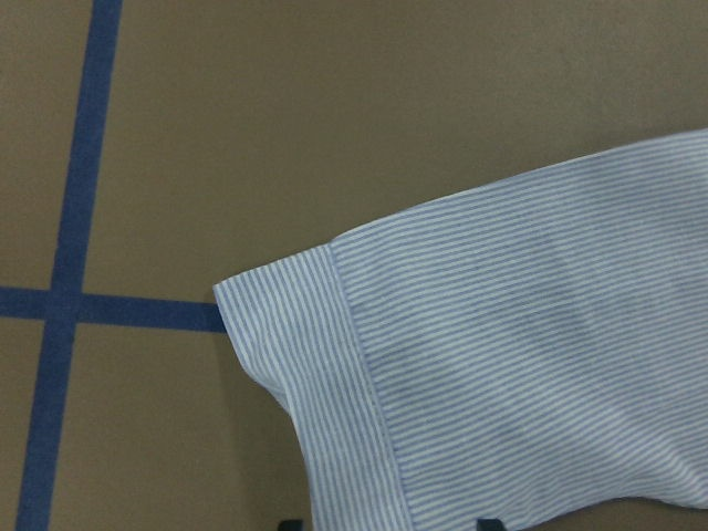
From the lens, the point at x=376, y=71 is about 7.7 inches away.
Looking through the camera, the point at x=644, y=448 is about 7.8 inches away.
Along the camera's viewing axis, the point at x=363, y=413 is 7.0 inches out.
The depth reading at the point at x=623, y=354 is 7.9 inches.
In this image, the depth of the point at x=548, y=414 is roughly 7.6 inches.
